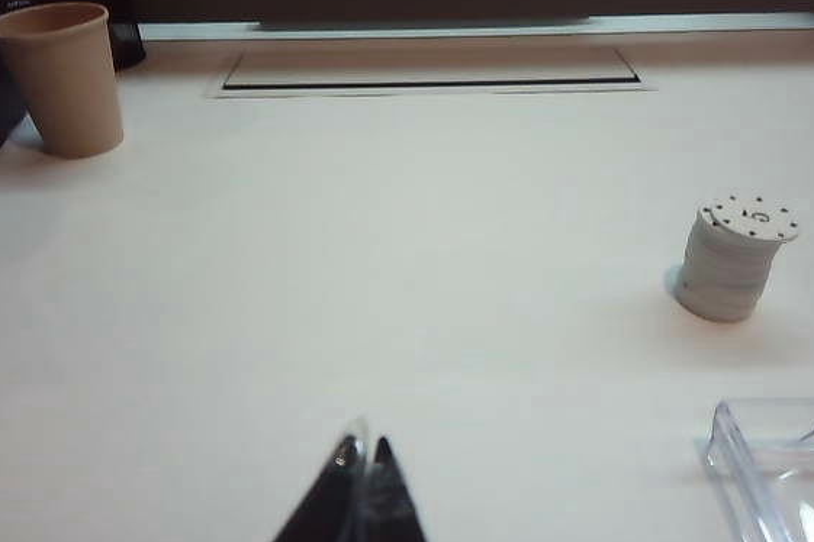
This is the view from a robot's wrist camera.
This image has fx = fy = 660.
<question>What's the sideways correction so the jaws line up with the box at pixel (x=800, y=476) (centimeters)? Tell me briefly.</question>
<answer>14.9cm right or so.</answer>
<question>If the gripper moves 27cm in the direction it points, is it still short of the paper cup at pixel (x=57, y=77), or not?</question>
<answer>yes</answer>
<question>Quick one: lateral offset from the jaws to the paper cup at pixel (x=57, y=77) (centimeters)? Tell me briefly.</question>
<answer>Looks like 24.1cm left.</answer>
<question>Given the gripper's current pointing direction, how far ahead of the fingertips is the box at pixel (x=800, y=476) (centimeters)? Tell me briefly.</question>
<answer>Around 10.5cm to go.</answer>
<question>Where is the box at pixel (x=800, y=476) vertically relative to where my hand is pointing, in the wrist camera image (centimeters)? Tell me briefly.</question>
<answer>Move 13.3cm down.</answer>
